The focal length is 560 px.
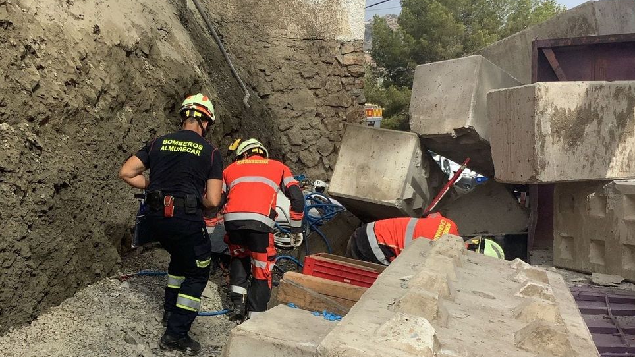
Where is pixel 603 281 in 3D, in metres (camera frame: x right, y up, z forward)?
(2.26, -0.81, 4.46)

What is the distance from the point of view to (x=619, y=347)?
135 inches

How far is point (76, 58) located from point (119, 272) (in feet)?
5.54

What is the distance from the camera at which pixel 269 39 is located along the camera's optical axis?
8278 mm

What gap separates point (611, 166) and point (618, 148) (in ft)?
0.51

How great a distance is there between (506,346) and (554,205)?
373cm

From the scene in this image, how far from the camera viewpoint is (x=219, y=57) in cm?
746

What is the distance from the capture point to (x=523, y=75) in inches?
315

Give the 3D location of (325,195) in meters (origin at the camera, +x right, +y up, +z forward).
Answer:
(0.09, -0.21, 7.01)

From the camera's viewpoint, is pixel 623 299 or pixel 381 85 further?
pixel 381 85

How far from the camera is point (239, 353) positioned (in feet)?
5.32

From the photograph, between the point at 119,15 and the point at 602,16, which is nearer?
the point at 119,15

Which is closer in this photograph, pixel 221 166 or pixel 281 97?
pixel 221 166

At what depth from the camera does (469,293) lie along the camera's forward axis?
213 centimetres

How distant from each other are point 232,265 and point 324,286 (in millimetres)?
1804

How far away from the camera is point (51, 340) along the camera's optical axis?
3.49 meters

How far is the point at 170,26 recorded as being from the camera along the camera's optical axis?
6.17 m

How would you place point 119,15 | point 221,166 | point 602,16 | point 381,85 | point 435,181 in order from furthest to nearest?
point 381,85, point 602,16, point 435,181, point 119,15, point 221,166

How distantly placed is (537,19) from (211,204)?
2507 cm

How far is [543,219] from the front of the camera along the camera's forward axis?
5.91 m

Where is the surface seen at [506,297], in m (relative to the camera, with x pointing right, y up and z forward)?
(0.72, -0.45, 2.15)

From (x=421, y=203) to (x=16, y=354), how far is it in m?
4.20

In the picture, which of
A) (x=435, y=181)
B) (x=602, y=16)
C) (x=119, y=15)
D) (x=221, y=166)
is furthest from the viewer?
(x=602, y=16)
